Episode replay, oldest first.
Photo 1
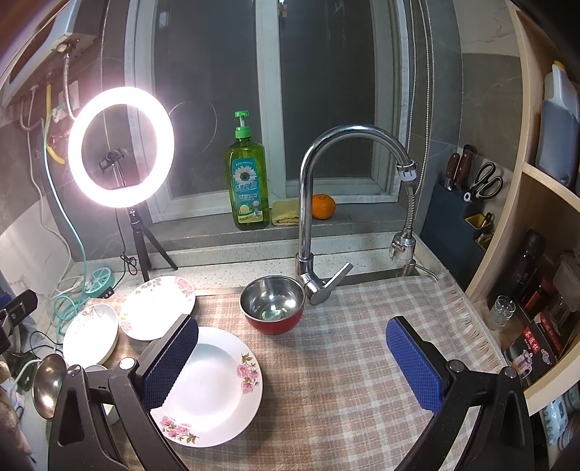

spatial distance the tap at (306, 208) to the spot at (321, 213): 20.5 cm
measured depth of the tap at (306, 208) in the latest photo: 36.3 cm
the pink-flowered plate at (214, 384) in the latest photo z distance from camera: 28.6 cm
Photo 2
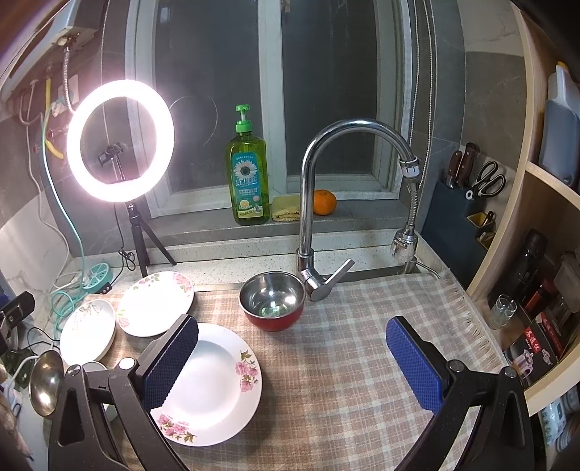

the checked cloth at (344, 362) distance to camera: 31.4 cm
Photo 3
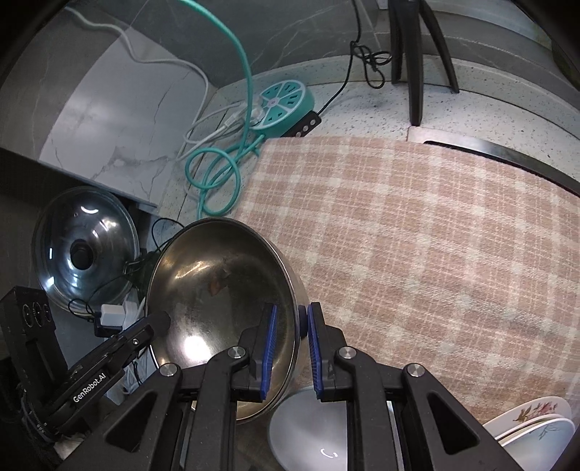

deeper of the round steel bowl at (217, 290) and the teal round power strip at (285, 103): the teal round power strip
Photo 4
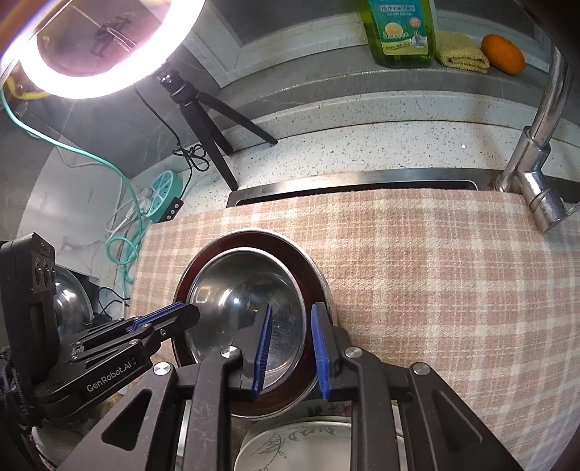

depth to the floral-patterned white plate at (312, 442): 13.4 cm
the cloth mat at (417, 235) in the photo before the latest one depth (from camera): 16.6 cm
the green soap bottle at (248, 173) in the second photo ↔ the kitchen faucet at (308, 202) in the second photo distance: 18.4 cm
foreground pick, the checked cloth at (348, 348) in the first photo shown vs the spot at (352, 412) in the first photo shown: the spot at (352, 412) in the first photo shown
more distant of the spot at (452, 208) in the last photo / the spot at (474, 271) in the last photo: the spot at (452, 208) in the last photo
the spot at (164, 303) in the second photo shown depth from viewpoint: 41.0 cm
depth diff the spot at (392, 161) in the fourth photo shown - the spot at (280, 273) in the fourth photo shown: 9.1 cm
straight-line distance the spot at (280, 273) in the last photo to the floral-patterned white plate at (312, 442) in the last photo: 14.6 cm
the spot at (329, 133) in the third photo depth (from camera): 27.0 cm
